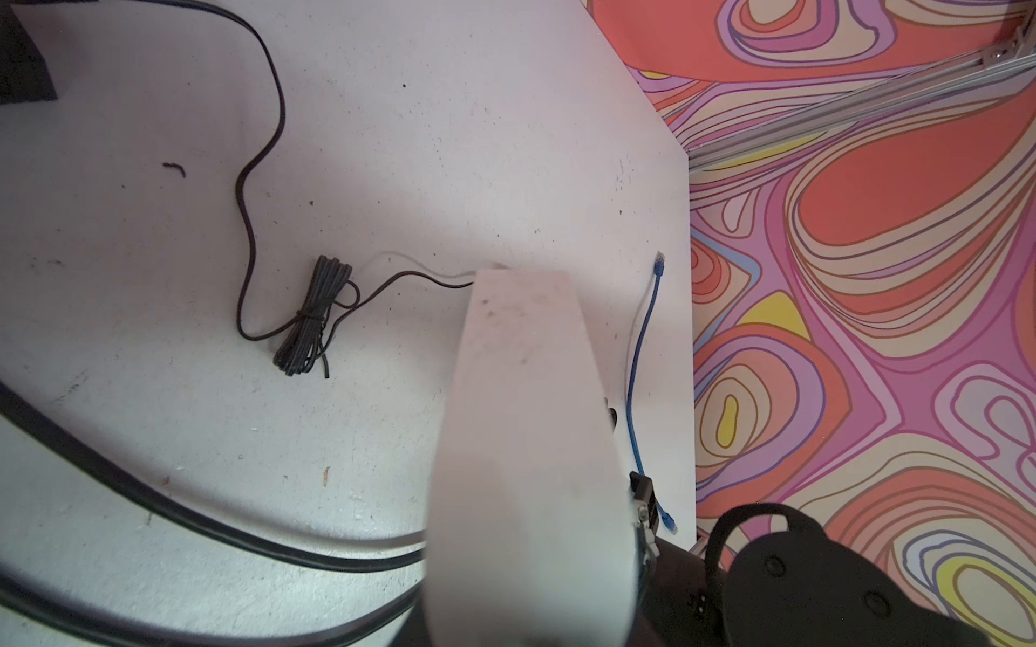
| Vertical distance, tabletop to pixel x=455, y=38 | 0.0 centimetres. |
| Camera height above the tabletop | 22.1 centimetres. |
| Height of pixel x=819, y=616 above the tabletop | 20.9 centimetres. |
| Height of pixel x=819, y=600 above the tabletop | 21.0 centimetres. |
